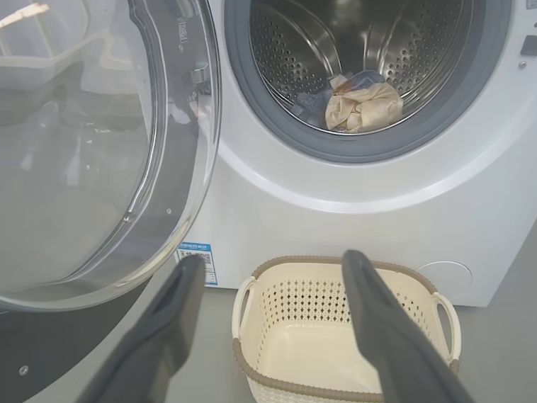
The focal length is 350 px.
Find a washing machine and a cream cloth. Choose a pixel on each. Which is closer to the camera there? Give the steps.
Washing machine: at (486, 30), depth: about 37.4 cm
Cream cloth: at (363, 110), depth: about 53.6 cm
Comparison: 37.4 < 53.6
Closer to the camera: washing machine
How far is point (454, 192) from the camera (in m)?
0.478
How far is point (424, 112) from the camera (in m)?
0.460
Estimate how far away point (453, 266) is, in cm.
55.6
